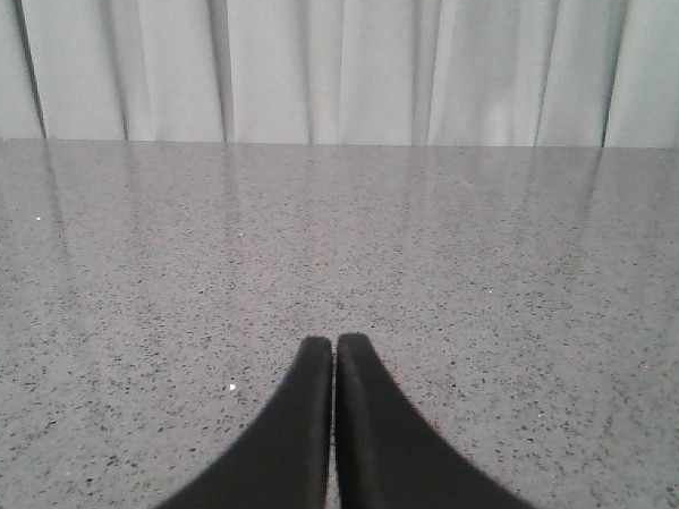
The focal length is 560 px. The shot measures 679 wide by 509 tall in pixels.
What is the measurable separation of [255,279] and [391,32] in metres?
0.429

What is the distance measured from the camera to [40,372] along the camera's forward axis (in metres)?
0.302

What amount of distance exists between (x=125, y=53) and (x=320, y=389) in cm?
72.9

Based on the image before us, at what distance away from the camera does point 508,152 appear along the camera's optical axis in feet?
2.347

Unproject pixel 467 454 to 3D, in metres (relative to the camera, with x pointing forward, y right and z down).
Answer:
(0.256, 0.057, 0.089)

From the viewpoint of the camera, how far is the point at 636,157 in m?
0.710

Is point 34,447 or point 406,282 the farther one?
point 406,282

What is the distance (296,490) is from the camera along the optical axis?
0.216 feet

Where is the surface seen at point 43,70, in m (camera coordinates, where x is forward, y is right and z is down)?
(0.705, -0.375, -0.233)

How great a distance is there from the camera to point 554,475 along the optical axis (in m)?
0.246

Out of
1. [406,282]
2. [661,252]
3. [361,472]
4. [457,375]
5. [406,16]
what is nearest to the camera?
[361,472]

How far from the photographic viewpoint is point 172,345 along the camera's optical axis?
0.326 meters

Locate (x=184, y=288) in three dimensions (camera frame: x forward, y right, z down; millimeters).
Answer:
(385, -107, 23)

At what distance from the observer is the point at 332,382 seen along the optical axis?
0.098 metres

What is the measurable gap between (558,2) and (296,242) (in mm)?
476

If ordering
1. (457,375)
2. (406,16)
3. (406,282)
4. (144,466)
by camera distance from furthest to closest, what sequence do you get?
(406,16) > (406,282) > (457,375) > (144,466)

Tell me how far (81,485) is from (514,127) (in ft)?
2.196

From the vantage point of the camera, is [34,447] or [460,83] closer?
[34,447]

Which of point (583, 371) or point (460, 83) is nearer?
point (583, 371)

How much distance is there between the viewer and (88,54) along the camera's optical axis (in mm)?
698

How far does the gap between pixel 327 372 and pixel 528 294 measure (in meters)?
0.316

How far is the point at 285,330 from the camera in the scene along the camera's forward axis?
342 mm

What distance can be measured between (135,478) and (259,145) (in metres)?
0.543
